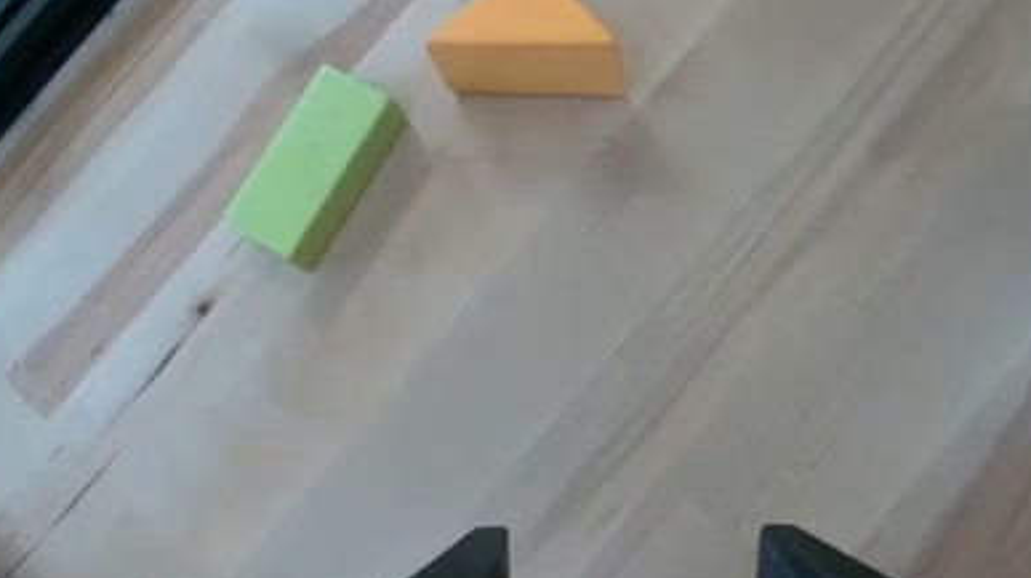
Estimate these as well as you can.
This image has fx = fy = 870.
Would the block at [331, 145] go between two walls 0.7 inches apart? no
